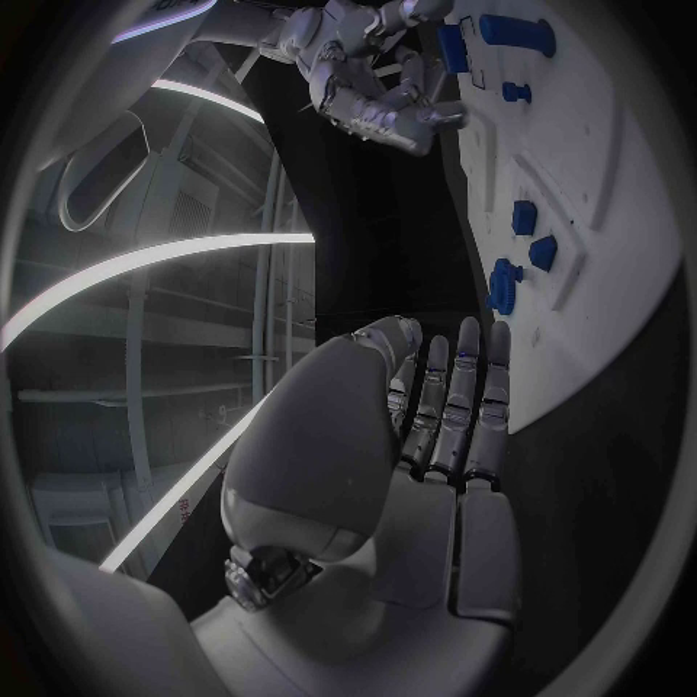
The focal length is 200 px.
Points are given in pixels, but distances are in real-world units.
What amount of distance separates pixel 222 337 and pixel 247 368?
1.609 ft

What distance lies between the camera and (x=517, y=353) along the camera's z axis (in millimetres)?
184

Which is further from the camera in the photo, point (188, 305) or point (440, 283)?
point (188, 305)

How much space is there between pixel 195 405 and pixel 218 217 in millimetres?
1932

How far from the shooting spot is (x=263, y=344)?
2.133 meters

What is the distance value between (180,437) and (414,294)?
2.760m

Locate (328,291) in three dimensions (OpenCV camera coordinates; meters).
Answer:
(-0.174, -0.381, 1.550)

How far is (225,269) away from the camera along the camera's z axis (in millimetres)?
2059

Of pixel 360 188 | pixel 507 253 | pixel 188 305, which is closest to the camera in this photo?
pixel 507 253

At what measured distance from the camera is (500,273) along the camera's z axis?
0.606ft

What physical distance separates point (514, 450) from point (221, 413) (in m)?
2.585

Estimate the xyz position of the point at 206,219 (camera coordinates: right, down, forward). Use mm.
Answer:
(-1787, -1298, 1857)

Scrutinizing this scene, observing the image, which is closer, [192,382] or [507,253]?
[507,253]

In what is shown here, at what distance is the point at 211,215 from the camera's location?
74.66 inches

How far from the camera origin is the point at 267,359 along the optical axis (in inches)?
81.50

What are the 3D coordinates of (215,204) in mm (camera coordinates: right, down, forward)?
(-1748, -1517, 1925)

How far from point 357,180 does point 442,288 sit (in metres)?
0.768

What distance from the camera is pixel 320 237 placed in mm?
1511

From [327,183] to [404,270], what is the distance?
0.726 meters

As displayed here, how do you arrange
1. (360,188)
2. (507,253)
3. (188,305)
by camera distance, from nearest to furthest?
(507,253) → (360,188) → (188,305)

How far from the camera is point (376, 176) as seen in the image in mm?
1017

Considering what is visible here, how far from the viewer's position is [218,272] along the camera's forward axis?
1.989m

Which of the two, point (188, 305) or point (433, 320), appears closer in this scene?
point (433, 320)
